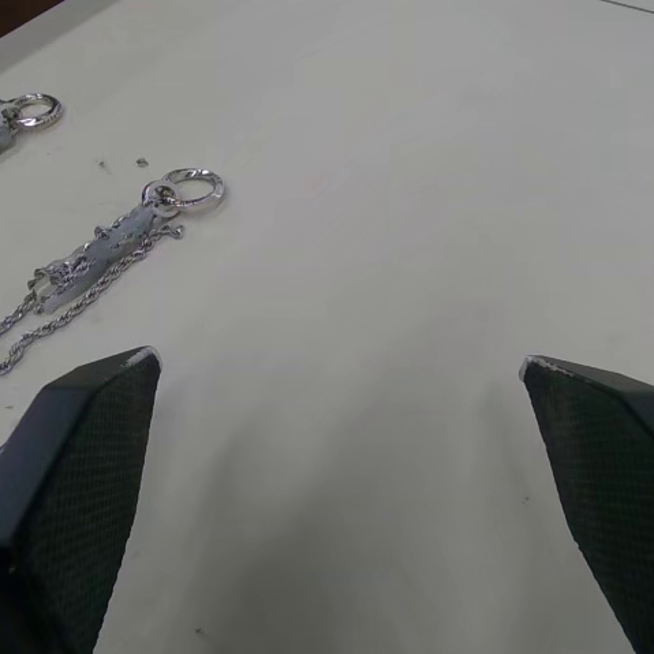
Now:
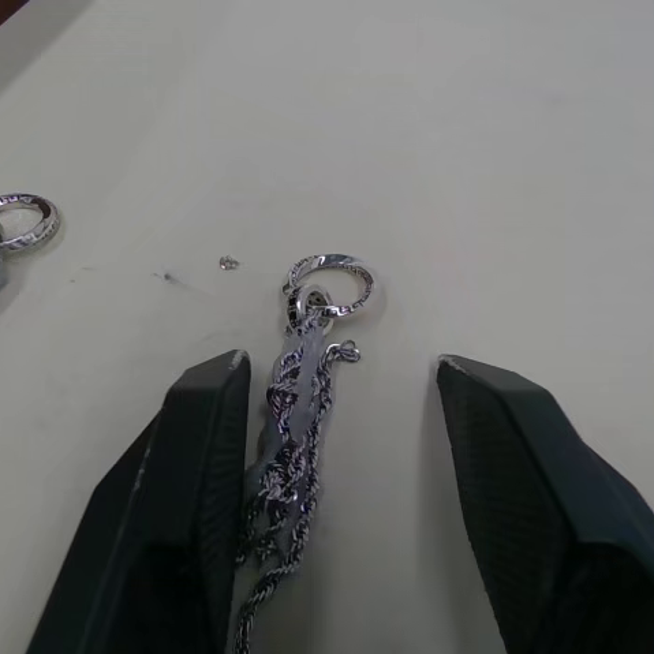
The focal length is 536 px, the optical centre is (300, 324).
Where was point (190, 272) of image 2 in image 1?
[116, 162]
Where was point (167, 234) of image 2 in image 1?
[117, 136]
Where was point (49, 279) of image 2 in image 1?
[36, 149]
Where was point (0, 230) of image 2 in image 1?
[22, 113]
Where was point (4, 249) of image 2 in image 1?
[19, 125]
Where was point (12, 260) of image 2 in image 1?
[23, 133]
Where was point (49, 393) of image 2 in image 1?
[1, 211]
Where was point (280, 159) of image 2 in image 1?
[220, 102]
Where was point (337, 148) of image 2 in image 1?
[266, 101]
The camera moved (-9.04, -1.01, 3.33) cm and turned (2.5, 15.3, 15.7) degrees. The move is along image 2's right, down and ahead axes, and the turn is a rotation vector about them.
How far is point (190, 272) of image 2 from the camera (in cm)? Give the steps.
Match in image 1: (116, 162)
Lens distortion: small
Corrected for the turn = (116, 162) rotated by (-2.5, -15.3, -15.7) degrees = (-102, 249)
Disparity in x = -102 - 190 = -292 px
Pixels from centre = -102 - 300 = -402 px
Depth = (focal length × move right - pixels from centre × move ahead) / disparity = (536 × (-9.04) - (-402) × 3.33) / (-292) = (-4845.44 - (-1338.66)) / (-292) = -3506.78 / (-292) = 12.0 cm
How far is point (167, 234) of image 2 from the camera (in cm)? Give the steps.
Match in image 1: (117, 136)
Lens distortion: small
Corrected for the turn = (117, 136) rotated by (-2.5, -15.3, -15.7) degrees = (-109, 220)
Disparity in x = -109 - 167 = -276 px
Pixels from centre = -109 - 300 = -409 px
Depth = (focal length × move right - pixels from centre × move ahead) / disparity = (536 × (-9.04) - (-409) × 3.33) / (-276) = (-4845.44 - (-1361.97)) / (-276) = -3483.47 / (-276) = 12.6 cm
